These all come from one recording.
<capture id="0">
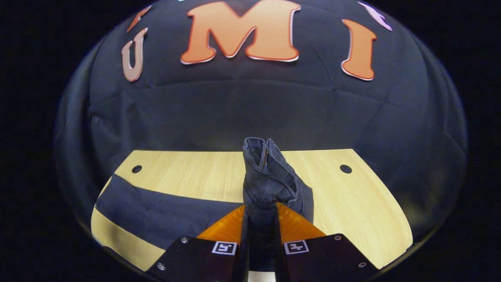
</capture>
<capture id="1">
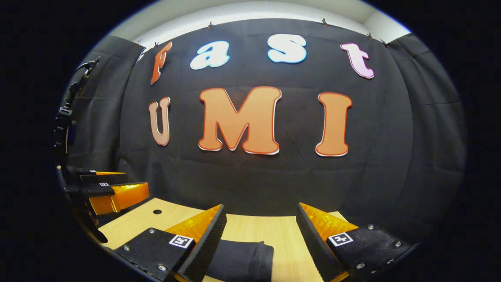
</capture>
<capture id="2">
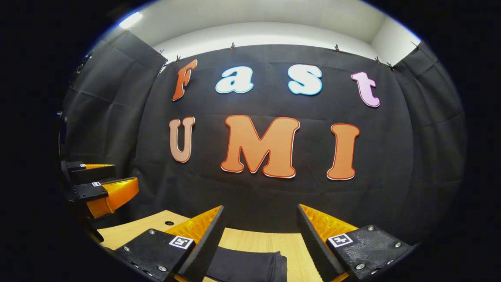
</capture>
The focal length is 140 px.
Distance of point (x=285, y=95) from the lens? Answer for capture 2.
63.3 centimetres.
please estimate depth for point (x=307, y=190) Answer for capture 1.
It's roughly 54.8 centimetres from the lens.
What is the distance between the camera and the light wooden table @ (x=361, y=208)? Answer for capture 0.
Approximately 23.7 centimetres.
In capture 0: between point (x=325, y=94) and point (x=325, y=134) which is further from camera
Point (x=325, y=134).
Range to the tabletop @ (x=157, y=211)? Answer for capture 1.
It's about 52.7 centimetres away.
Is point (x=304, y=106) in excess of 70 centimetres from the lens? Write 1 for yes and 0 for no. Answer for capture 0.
0
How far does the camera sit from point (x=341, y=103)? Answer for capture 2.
It's 56.6 centimetres away.
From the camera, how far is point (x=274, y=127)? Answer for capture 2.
I'd estimate 61.3 centimetres.
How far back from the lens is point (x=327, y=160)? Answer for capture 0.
Depth: 43.7 centimetres.
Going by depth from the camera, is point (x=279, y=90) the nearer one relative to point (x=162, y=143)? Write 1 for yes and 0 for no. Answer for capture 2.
1
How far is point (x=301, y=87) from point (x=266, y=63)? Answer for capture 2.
It comes to 26.2 centimetres.
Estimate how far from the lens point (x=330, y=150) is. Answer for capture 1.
I'd say 50.5 centimetres.
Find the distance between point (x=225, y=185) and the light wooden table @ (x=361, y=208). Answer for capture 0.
38.8 centimetres
